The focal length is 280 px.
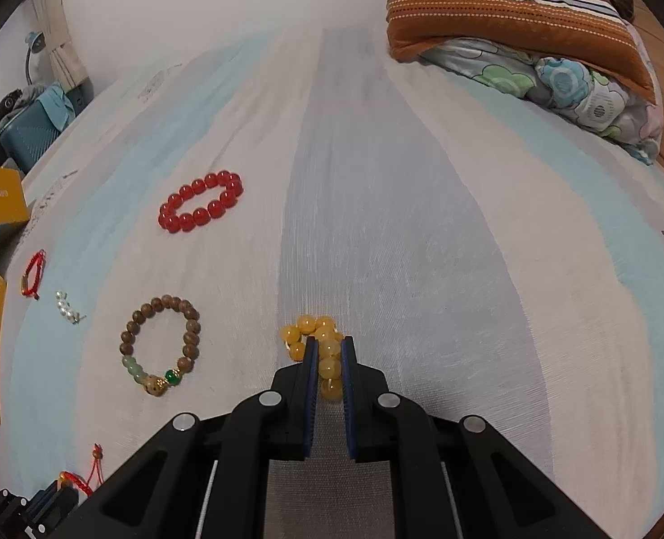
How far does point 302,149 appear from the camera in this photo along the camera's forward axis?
26.1cm

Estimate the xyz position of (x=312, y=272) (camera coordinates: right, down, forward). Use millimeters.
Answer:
(-12, 2, 167)

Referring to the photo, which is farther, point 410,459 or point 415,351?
point 415,351

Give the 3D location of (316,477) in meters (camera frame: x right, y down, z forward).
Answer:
(-0.007, 0.096, 0.102)

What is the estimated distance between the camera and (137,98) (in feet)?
1.851

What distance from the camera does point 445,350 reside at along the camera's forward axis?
134 millimetres

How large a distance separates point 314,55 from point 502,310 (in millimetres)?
698

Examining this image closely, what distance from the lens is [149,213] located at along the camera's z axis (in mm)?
221

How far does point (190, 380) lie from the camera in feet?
0.424

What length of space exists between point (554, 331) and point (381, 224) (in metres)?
0.141

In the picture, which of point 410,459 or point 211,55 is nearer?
point 410,459

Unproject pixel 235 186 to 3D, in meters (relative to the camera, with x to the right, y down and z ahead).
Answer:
(-0.082, -0.071, 0.217)

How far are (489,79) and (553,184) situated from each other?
42.8 centimetres

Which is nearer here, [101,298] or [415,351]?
[415,351]

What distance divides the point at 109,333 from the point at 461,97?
22.31 inches

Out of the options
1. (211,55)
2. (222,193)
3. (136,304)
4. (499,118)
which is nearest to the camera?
(136,304)

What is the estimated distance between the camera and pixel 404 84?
40.5cm

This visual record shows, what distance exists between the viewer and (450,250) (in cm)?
17.2

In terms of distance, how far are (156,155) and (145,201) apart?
0.386ft

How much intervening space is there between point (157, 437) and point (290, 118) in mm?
361

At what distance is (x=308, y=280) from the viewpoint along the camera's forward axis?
0.538ft

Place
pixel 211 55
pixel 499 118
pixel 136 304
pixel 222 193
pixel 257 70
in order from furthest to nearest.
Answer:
pixel 211 55 → pixel 257 70 → pixel 499 118 → pixel 222 193 → pixel 136 304

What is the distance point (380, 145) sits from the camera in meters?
0.258
